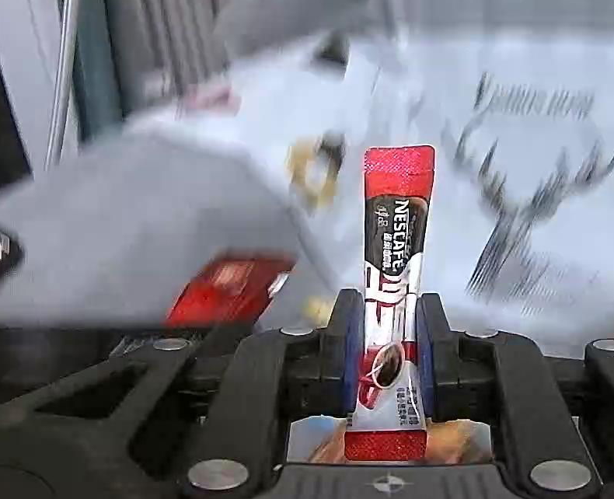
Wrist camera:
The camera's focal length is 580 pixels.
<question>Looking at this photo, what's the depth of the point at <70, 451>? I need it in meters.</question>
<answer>About 0.063 meters.</answer>
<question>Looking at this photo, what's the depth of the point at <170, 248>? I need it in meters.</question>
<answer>About 0.415 meters.</answer>
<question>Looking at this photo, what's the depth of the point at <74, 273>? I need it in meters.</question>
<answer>About 0.370 meters.</answer>
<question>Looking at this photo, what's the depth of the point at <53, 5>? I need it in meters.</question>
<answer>About 0.943 meters.</answer>
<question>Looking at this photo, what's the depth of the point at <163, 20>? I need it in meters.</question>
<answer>About 0.923 meters.</answer>
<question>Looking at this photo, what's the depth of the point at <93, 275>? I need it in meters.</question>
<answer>About 0.375 meters.</answer>
